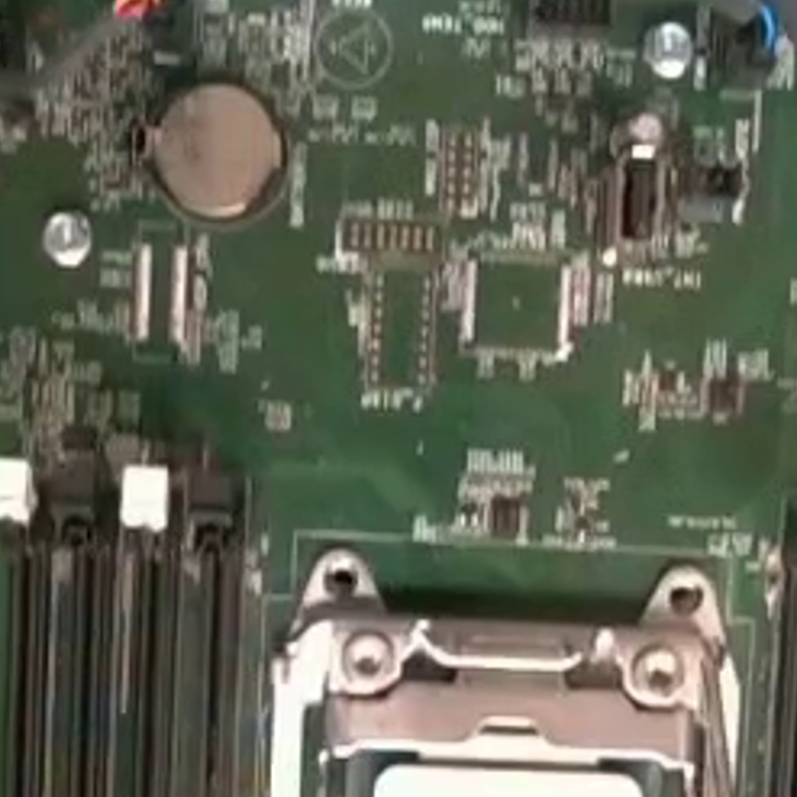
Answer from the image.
If a strip of tape covers one side edge of the picture far enough to hide the coin battery @ (208, 150) but not the motherboard socket, which edge is it on: right or left? Answer: left
Listing them right to left as the camera sees them, which should I name first, the motherboard socket or the coin battery @ (208, 150)? Answer: the motherboard socket
